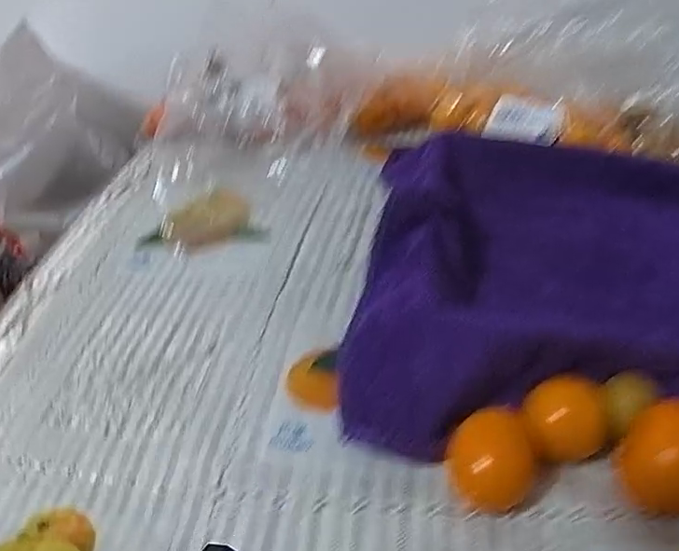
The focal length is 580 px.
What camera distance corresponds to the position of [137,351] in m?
0.269

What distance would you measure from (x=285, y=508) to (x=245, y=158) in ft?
0.820

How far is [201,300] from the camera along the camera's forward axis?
299 mm

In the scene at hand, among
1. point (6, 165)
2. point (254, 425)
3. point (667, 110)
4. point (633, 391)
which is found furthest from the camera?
point (6, 165)

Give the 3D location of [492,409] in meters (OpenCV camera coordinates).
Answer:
(0.054, 0.047, 0.193)

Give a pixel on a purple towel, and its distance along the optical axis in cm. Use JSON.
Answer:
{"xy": [624, 296], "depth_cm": 27.9}

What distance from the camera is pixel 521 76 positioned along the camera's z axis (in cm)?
46.3

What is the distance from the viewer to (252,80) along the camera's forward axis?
0.406 metres

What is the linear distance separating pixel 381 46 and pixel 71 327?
15.18 inches

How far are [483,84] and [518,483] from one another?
1.255 feet

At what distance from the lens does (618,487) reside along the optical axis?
0.187 m

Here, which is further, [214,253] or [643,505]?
[214,253]

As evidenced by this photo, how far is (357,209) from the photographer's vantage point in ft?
1.214

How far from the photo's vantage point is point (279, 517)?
19.0 centimetres

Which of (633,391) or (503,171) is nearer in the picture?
(633,391)

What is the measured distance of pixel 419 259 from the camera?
257 millimetres

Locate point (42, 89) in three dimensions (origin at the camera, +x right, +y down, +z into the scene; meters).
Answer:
(-0.281, -0.182, 0.466)

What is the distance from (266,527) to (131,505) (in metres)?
0.056
